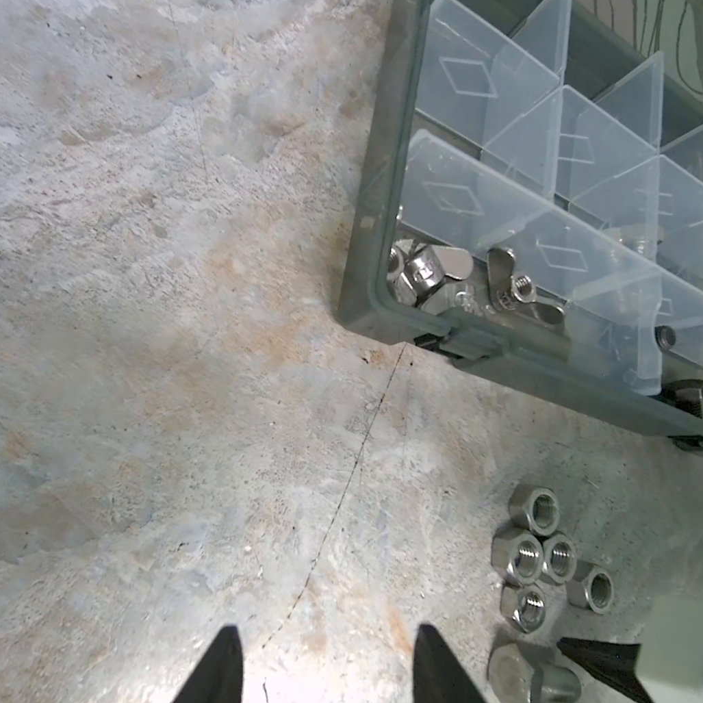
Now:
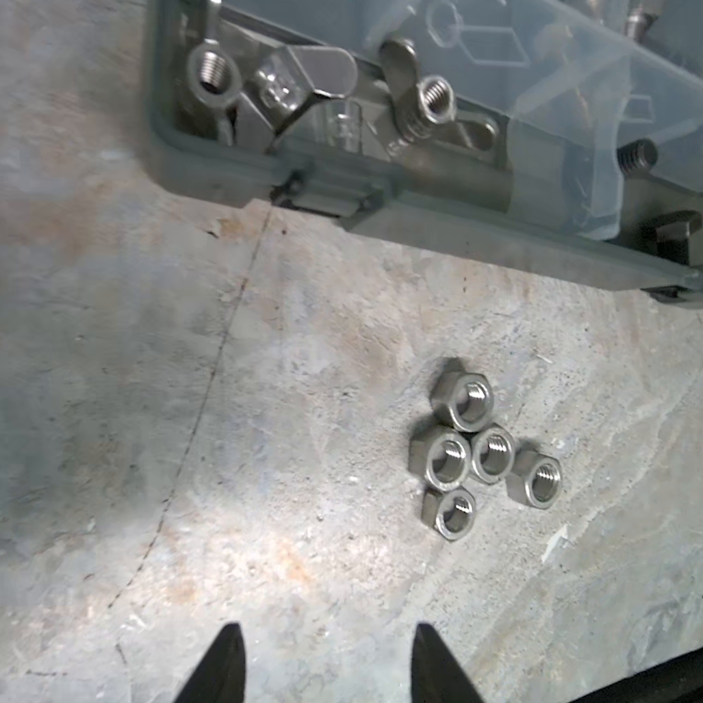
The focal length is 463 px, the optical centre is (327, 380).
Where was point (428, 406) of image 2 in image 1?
[506, 511]
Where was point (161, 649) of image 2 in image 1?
[295, 694]
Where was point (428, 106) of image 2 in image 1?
[517, 290]
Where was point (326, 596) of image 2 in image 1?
hidden
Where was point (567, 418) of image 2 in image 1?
[612, 538]
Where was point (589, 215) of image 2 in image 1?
[636, 377]
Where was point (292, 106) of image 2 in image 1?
[432, 282]
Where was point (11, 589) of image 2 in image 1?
[197, 617]
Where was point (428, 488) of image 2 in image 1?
[506, 582]
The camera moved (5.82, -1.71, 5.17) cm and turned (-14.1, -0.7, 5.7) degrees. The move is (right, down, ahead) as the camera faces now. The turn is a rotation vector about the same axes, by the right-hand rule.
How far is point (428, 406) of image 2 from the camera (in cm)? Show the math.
Match in image 1: (506, 511)
Lens distortion: small, but non-square pixels can throw off triangulation
Depth by eye: about 20.3 cm
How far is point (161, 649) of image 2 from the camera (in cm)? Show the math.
Match in image 1: (295, 694)
Lens distortion: small, but non-square pixels can throw off triangulation
Depth by eye: about 16.5 cm
